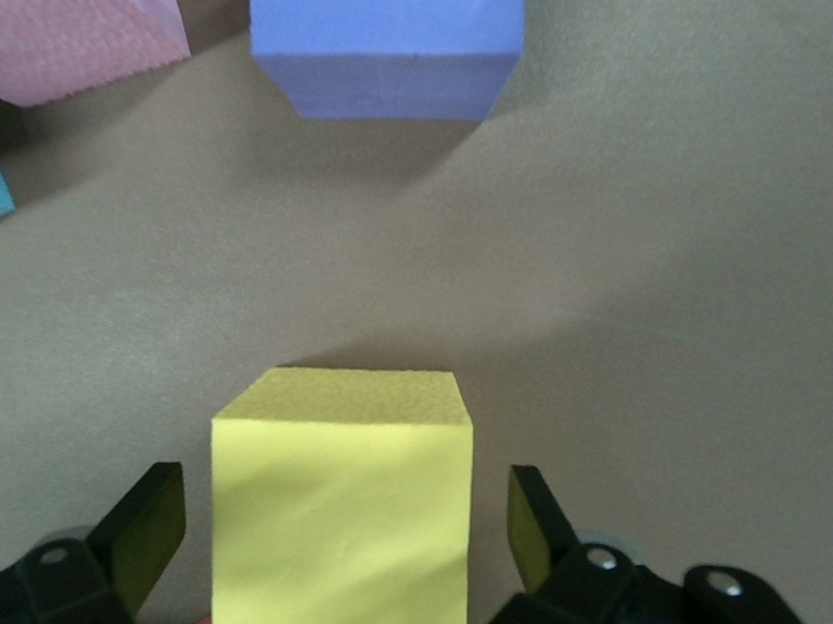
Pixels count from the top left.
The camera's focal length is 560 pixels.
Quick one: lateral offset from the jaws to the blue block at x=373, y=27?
0.4 inches right, roughly.

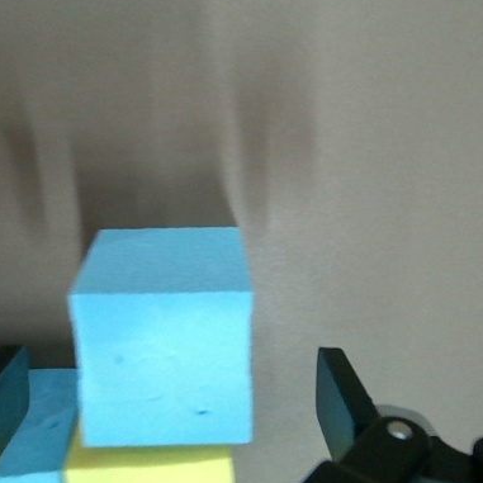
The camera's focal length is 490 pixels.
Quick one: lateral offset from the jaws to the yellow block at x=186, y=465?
0.2 inches right, roughly.

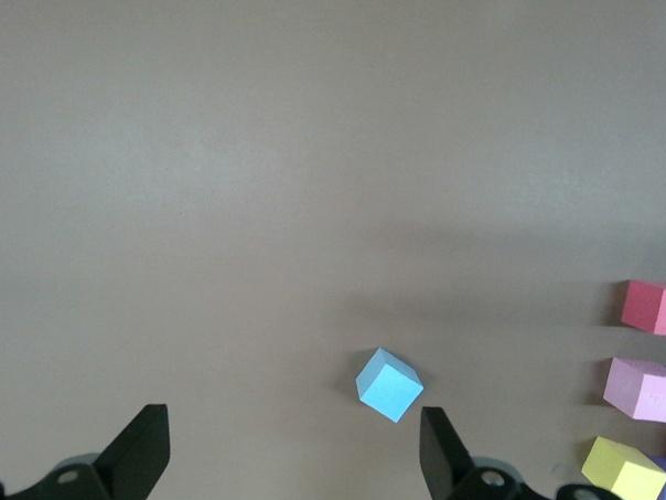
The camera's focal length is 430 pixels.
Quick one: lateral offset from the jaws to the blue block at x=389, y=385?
3.8 inches right, roughly.

